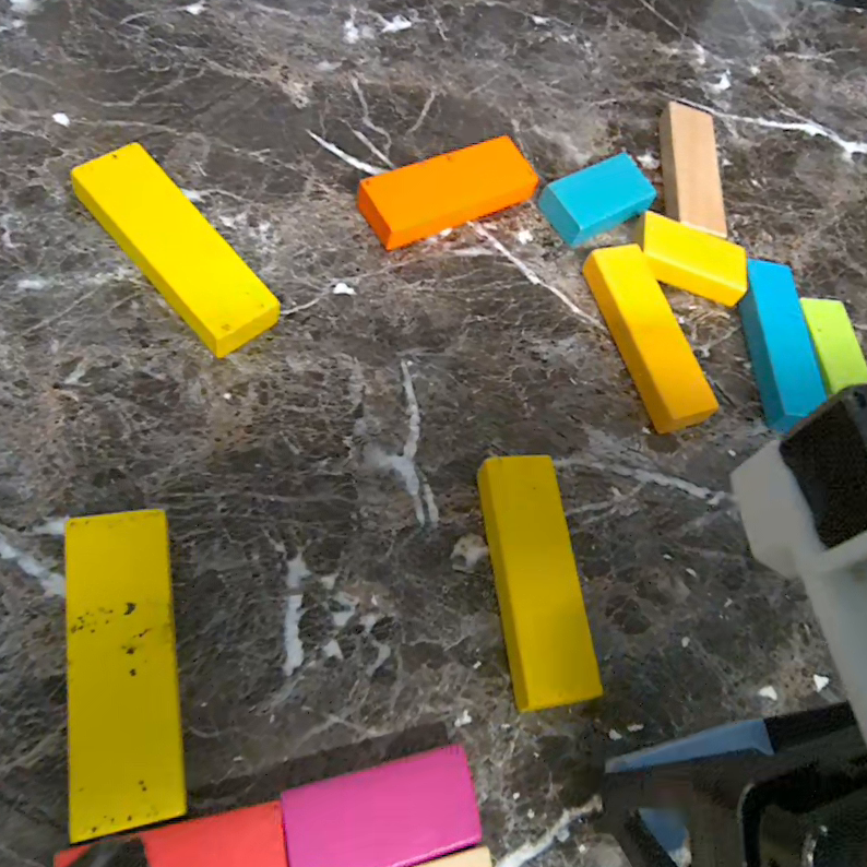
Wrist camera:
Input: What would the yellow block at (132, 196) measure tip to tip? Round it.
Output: I'd put the yellow block at (132, 196) at 9 centimetres.
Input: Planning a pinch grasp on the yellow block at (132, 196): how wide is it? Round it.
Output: I'd estimate 3 centimetres.
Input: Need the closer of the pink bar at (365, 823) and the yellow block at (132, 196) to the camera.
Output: I'd say the pink bar.
